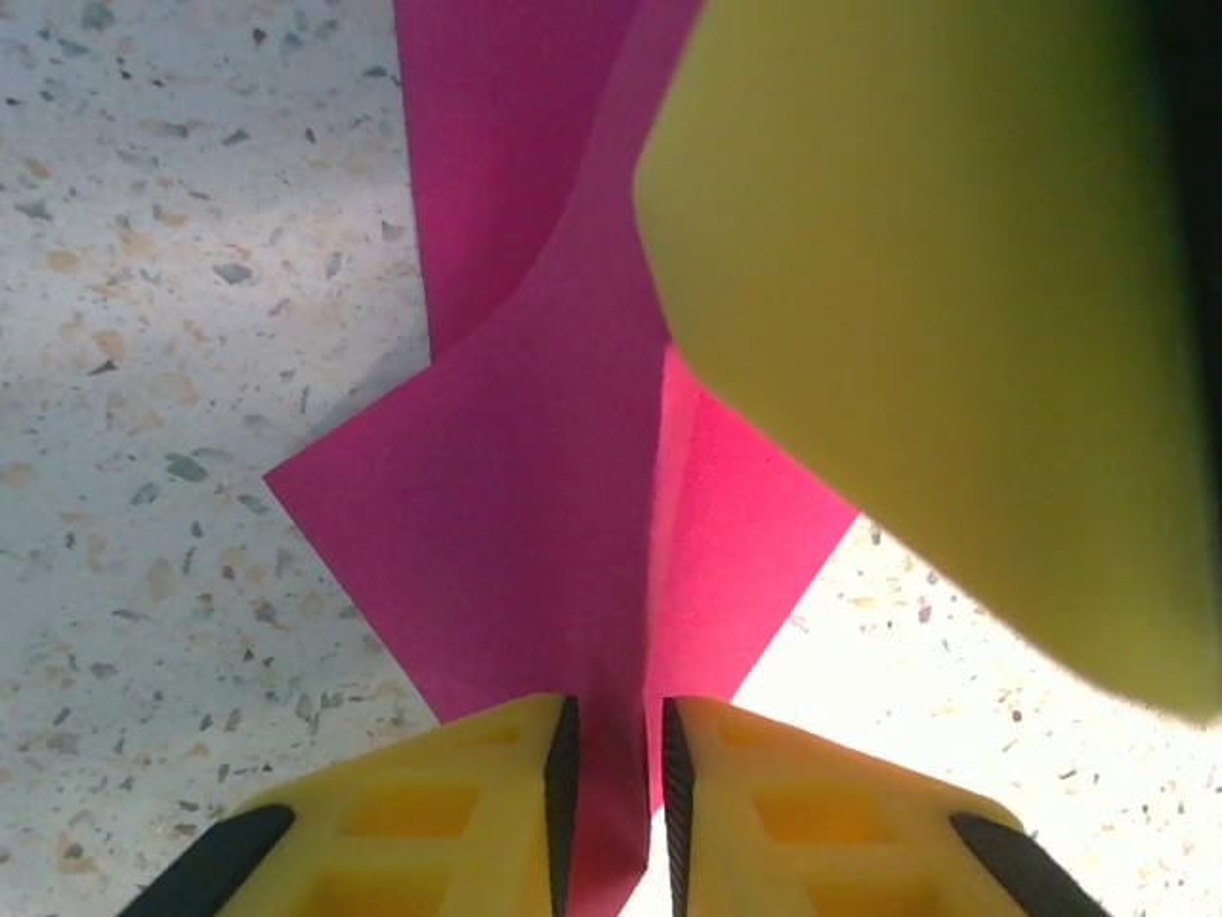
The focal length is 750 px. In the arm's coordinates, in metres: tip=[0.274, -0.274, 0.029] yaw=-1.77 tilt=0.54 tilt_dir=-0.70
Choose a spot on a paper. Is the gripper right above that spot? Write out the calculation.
Paper: at (545, 516)
Where the gripper would land: (614, 722)
Offset right in the image ≈ -0.008 m
Offset up in the image ≈ 0.027 m
Image right, in the arm's axes = (cos(yaw), sin(yaw)) = (cos(-1.77), sin(-1.77)) = (-0.198, -0.980)
Image up, in the arm's axes = (-sin(yaw), cos(yaw)) = (0.980, -0.198)
Move = offset right × image right + offset up × image up = -0.008 × (-0.198, -0.980) + 0.027 × (0.980, -0.198) = (0.028, 0.002) m
New position = tip + move = (0.274, -0.274) + (0.028, 0.002) = (0.302, -0.272) m
Distance to move = √(0.028² + 0.002²) = 0.028 m
Lined up (within 0.02 m)? 0.028 ≥ 0.02, so no
